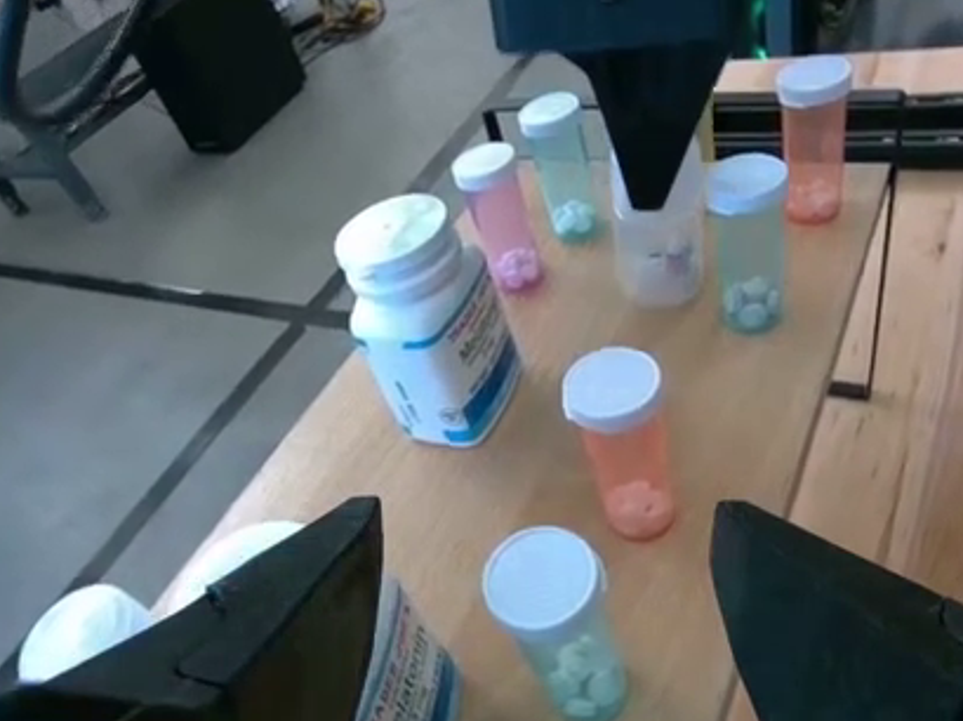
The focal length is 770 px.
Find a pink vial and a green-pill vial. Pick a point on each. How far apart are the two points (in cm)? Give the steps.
Pink vial: at (622, 441), depth ≈ 20.6 cm
Green-pill vial: at (554, 627), depth ≈ 16.3 cm
Offset across the image ≈ 4.4 cm
Depth offset = 20.6 − 16.3 = 4.3 cm
Distance = √(offset across the image² + depth offset²) = √(4.4² + 4.3²) = 6.2 cm
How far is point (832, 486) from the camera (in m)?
0.398
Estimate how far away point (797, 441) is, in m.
0.247
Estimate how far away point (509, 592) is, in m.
0.170
